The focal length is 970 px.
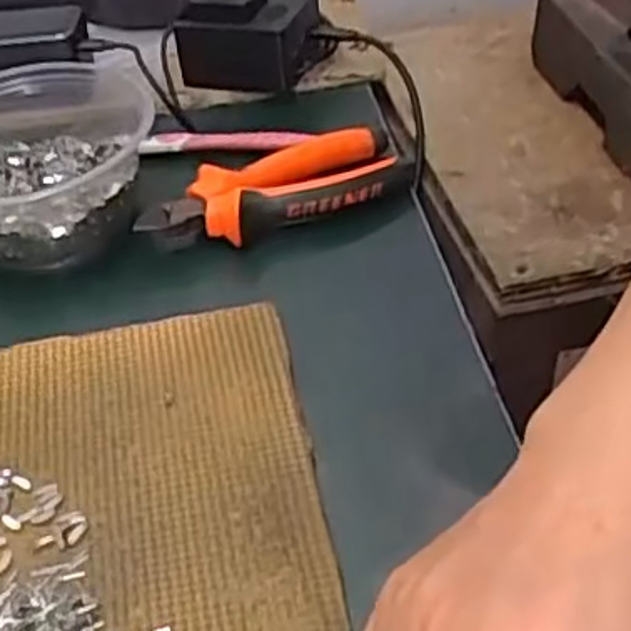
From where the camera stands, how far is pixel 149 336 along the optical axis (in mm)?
453

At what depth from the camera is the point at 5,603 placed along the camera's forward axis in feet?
1.15

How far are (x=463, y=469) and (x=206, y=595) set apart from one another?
0.12 m

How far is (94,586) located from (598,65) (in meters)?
0.41

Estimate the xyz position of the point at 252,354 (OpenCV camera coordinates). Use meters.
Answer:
(-0.029, 0.018, 0.439)

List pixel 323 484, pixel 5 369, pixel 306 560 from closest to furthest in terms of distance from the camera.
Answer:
pixel 306 560 → pixel 323 484 → pixel 5 369

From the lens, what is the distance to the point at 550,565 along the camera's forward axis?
9.93 inches

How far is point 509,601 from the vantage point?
24.6 centimetres

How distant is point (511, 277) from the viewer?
512 millimetres

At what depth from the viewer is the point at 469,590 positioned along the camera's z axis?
256 millimetres

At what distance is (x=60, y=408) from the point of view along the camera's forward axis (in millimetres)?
421

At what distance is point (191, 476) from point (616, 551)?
0.610 feet

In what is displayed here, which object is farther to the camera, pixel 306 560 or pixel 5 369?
pixel 5 369

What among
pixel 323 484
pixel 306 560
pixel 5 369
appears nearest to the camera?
pixel 306 560

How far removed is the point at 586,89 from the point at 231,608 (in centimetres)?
39.1

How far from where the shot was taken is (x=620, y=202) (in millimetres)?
548

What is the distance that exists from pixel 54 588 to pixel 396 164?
11.19 inches

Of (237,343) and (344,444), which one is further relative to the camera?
(237,343)

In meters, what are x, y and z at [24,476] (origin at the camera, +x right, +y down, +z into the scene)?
(-0.119, 0.066, 0.392)

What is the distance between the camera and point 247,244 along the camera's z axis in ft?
1.70

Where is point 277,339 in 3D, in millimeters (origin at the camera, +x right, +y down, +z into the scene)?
(-18, 11, 449)

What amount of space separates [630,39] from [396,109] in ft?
0.48
